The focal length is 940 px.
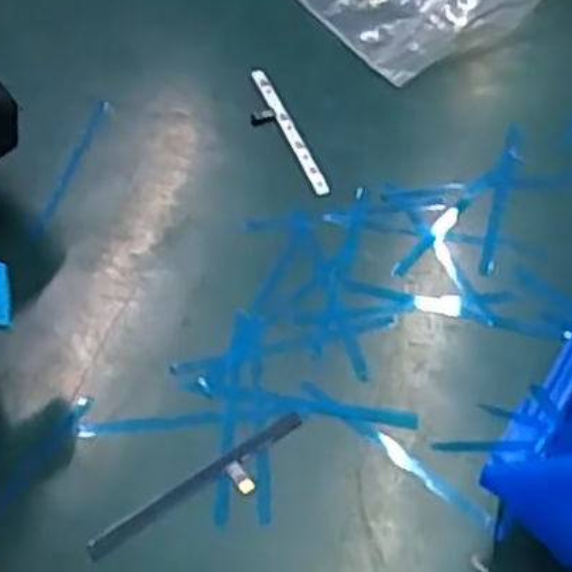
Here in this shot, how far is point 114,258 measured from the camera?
0.905ft

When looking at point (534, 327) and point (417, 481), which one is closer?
point (417, 481)

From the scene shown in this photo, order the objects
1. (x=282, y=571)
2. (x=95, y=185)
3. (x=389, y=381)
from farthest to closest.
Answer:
(x=95, y=185), (x=389, y=381), (x=282, y=571)

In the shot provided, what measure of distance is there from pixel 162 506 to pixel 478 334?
9.4 cm

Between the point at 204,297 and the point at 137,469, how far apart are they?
5.5 centimetres

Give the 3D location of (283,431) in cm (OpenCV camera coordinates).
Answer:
(-0.1, 3.7, 23.9)

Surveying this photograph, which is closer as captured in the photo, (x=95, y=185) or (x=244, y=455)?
(x=244, y=455)

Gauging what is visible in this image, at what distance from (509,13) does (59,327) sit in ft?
0.604

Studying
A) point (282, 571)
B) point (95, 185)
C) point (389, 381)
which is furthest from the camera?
point (95, 185)

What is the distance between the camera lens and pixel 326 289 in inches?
10.42

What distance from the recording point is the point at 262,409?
243mm

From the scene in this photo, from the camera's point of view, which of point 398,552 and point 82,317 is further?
point 82,317

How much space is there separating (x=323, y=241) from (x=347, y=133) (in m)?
0.045

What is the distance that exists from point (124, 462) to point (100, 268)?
0.065m

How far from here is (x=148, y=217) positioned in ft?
0.945

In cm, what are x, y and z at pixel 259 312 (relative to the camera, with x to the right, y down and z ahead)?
(-0.7, 0.7, 26.2)

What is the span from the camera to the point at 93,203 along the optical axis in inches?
11.54

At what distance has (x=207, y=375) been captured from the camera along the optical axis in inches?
9.87

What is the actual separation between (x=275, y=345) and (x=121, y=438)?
0.048 m

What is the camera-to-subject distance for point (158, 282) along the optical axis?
0.270 m

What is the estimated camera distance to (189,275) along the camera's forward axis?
27.2cm

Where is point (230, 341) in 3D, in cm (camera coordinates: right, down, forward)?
(-1.5, 1.5, 25.6)

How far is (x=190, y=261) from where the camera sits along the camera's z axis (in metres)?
0.276
